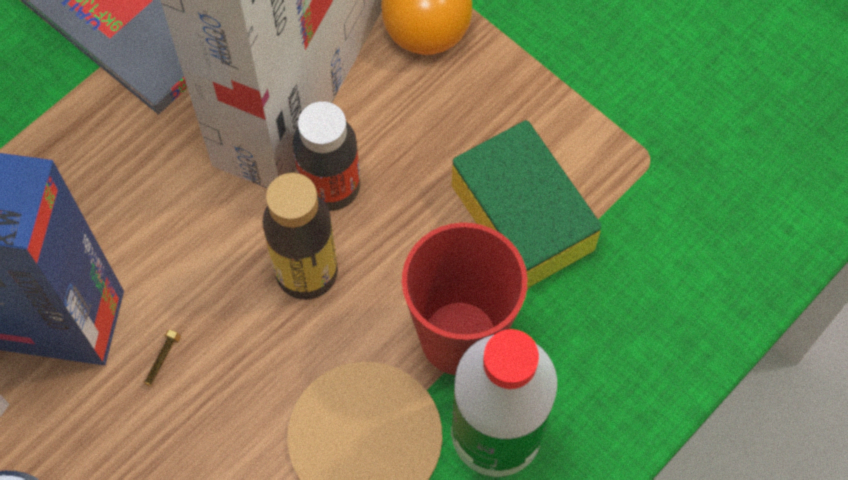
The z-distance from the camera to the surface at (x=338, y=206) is 94.2 cm.
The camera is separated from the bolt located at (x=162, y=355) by 89.8 cm.
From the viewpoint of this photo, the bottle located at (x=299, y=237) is 83.6 cm away.
